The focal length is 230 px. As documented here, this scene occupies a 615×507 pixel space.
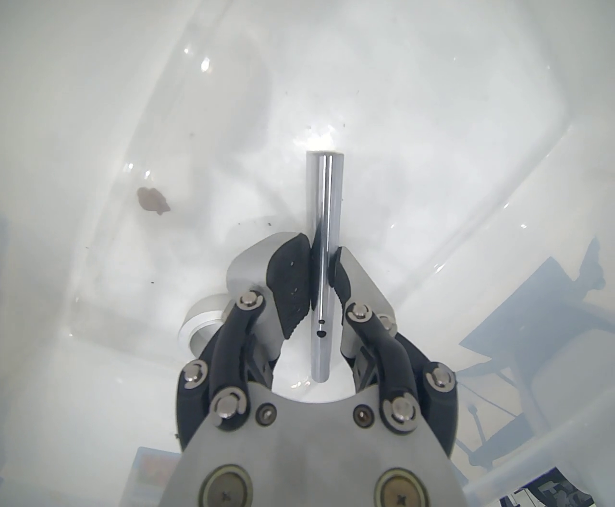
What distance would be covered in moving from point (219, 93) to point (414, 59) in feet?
0.288

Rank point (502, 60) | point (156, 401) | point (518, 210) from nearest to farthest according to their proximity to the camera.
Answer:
1. point (502, 60)
2. point (518, 210)
3. point (156, 401)

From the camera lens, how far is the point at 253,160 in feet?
0.360

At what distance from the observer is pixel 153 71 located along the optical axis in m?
0.091

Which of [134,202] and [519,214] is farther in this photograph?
[519,214]

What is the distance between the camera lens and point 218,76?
95 mm

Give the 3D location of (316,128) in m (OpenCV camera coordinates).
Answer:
(0.007, -0.059, 0.107)

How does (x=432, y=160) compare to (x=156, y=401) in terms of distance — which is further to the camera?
(x=156, y=401)

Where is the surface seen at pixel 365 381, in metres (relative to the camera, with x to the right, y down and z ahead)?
(0.022, 0.044, 0.077)

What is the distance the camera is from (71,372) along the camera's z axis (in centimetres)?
15.2

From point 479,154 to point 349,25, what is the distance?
0.293 feet

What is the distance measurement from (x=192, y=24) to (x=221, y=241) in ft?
0.308

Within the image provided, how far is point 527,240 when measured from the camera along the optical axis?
0.470 ft

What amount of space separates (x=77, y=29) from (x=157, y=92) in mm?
36

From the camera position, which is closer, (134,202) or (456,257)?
(134,202)

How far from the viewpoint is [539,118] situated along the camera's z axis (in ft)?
0.362

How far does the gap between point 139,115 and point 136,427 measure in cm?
24.3

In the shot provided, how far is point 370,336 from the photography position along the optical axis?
8.0cm

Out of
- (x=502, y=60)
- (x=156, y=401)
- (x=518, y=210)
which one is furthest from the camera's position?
(x=156, y=401)

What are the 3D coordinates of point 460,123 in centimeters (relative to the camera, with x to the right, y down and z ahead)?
(7.8, -6.4, 10.9)

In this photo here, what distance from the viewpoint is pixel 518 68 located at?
9.9cm

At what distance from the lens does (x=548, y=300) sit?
0.174 metres

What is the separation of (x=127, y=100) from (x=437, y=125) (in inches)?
5.61
